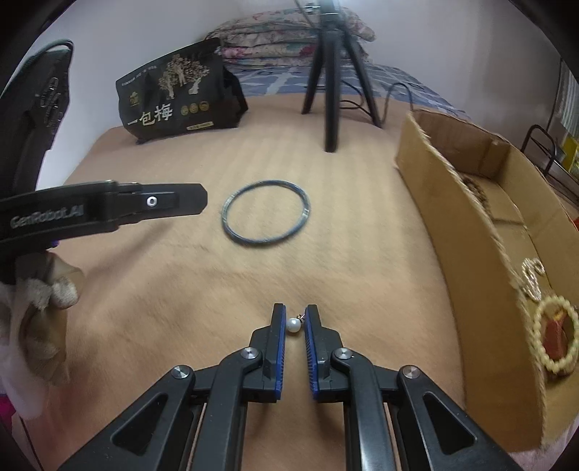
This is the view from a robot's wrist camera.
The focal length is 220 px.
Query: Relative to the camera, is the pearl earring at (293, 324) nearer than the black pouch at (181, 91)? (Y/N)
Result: Y
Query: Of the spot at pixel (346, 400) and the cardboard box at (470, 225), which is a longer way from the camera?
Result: the cardboard box at (470, 225)
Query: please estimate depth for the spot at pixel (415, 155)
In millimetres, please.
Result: 139 mm
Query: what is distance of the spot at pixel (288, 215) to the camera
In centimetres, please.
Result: 16.9 cm
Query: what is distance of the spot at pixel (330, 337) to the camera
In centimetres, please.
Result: 9.2 cm
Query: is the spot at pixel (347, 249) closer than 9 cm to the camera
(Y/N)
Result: N
